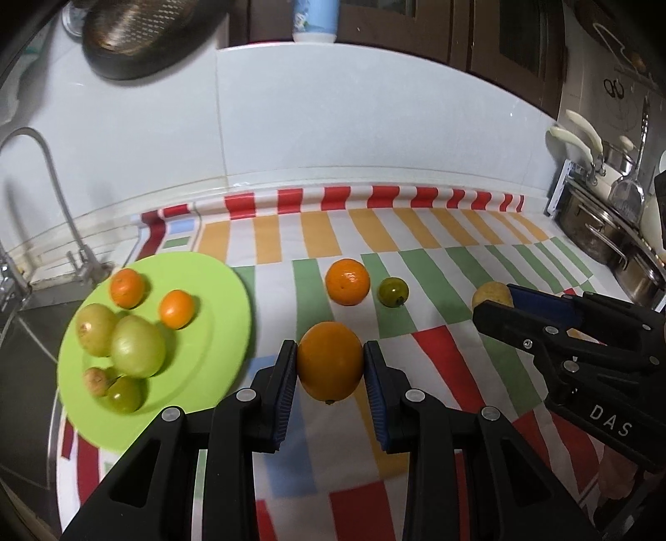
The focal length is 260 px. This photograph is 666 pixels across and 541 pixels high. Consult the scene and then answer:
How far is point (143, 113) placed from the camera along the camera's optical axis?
216mm

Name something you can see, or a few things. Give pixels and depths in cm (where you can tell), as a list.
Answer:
- green plate [216, 333]: 19.2 cm
- tiled wall [333, 124]: 30.1 cm
- small green fruit [393, 292]: 22.3 cm
- dark pan [137, 37]

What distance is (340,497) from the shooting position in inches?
4.64

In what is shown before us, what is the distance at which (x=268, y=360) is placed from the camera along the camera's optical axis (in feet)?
0.626

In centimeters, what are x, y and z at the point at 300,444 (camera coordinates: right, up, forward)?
(-1.9, -10.7, 14.4)

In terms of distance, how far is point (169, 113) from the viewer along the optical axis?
0.759 ft

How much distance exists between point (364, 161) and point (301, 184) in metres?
0.102

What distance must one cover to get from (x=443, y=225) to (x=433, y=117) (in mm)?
173

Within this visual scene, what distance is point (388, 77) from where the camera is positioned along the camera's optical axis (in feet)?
0.853

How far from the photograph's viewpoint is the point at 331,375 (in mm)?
102

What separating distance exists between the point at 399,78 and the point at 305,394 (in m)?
0.393

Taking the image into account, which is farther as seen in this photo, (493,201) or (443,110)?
(493,201)

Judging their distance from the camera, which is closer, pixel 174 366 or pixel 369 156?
pixel 174 366

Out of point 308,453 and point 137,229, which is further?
point 137,229

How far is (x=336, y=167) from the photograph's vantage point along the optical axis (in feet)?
1.142

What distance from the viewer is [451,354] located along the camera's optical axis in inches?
7.80

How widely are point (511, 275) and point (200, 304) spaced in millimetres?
373

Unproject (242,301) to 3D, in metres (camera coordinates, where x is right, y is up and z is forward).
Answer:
(-0.075, -0.016, 0.208)
